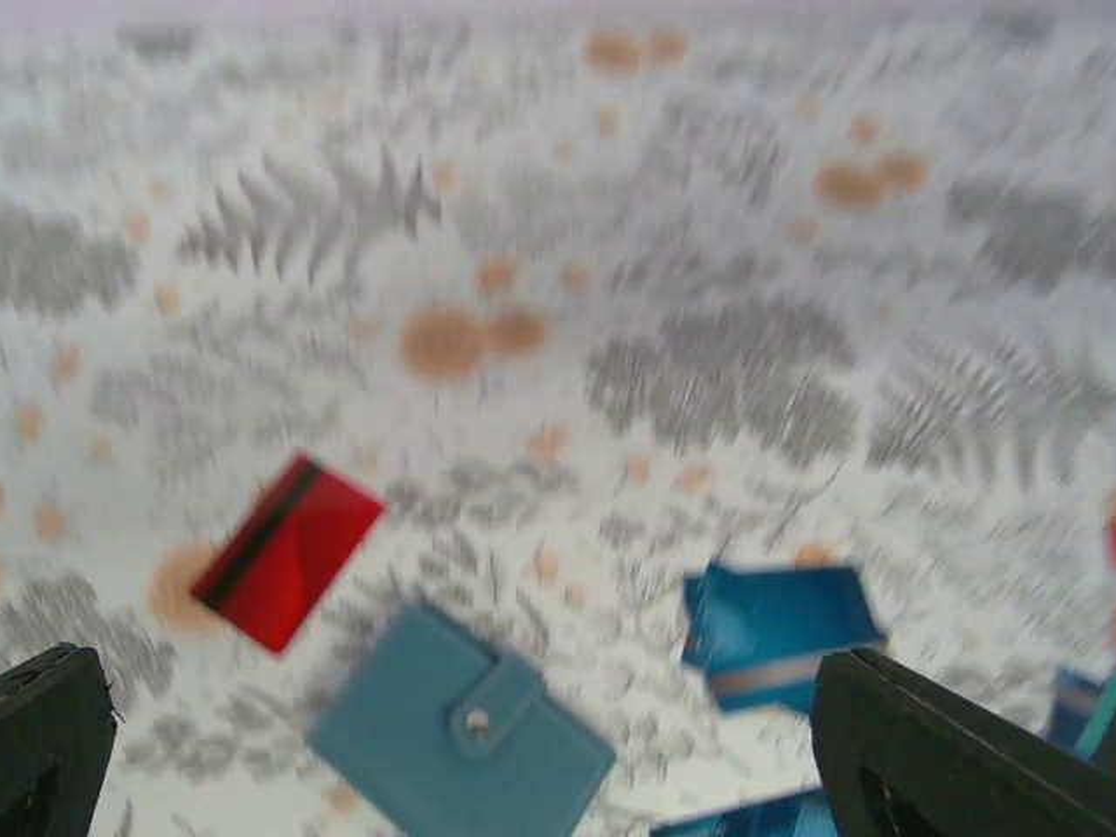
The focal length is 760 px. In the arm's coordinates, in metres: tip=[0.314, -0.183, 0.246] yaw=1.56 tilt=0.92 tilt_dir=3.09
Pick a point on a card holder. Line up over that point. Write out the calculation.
Card holder: at (449, 736)
Going straight down, the gripper lands at: (438, 771)
Offset right in the picture ≈ 0.004 m
Offset up in the picture ≈ 0.012 m
Picture right, in the arm's axes = (cos(yaw), sin(yaw)) = (cos(1.56), sin(1.56)) = (0.011, 1.000)
Picture up, in the arm's axes = (-sin(yaw), cos(yaw)) = (-1.000, 0.011)
Move = offset right × picture right + offset up × picture up = 0.004 × (0.011, 1.000) + 0.012 × (-1.000, 0.011) = (-0.012, 0.004) m
New position = tip + move = (0.314, -0.183) + (-0.012, 0.004) = (0.302, -0.179) m
Length of the move = √((-0.012)² + 0.004²) = 0.013 m
Already lined up (within 0.02 m)? 0.013 < 0.02, so yes
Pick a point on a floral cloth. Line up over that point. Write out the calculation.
Floral cloth: at (689, 288)
Going straight down, the gripper lands at: (438, 771)
Offset right in the picture ≈ 0.141 m
Offset up in the picture ≈ 0.249 m
Picture right, in the arm's axes = (cos(yaw), sin(yaw)) = (cos(1.56), sin(1.56)) = (0.011, 1.000)
Picture up, in the arm's axes = (-sin(yaw), cos(yaw)) = (-1.000, 0.011)
Move = offset right × picture right + offset up × picture up = 0.141 × (0.011, 1.000) + 0.249 × (-1.000, 0.011) = (-0.247, 0.144) m
New position = tip + move = (0.314, -0.183) + (-0.247, 0.144) = (0.067, -0.039) m
Length of the move = √((-0.247)² + 0.144²) = 0.286 m
Already lined up (within 0.02 m)? 0.286 ≥ 0.02, so no
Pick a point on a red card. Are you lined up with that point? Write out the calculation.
Red card: at (264, 583)
Going straight down, the gripper lands at: (438, 771)
Offset right in the picture ≈ -0.080 m
Offset up in the picture ≈ 0.079 m
Picture right, in the arm's axes = (cos(yaw), sin(yaw)) = (cos(1.56), sin(1.56)) = (0.011, 1.000)
Picture up, in the arm's axes = (-sin(yaw), cos(yaw)) = (-1.000, 0.011)
Move = offset right × picture right + offset up × picture up = -0.080 × (0.011, 1.000) + 0.079 × (-1.000, 0.011) = (-0.080, -0.079) m
New position = tip + move = (0.314, -0.183) + (-0.080, -0.079) = (0.234, -0.262) m
Length of the move = √((-0.080)² + (-0.079)²) = 0.112 m
Lined up (within 0.02 m)? 0.112 ≥ 0.02, so no
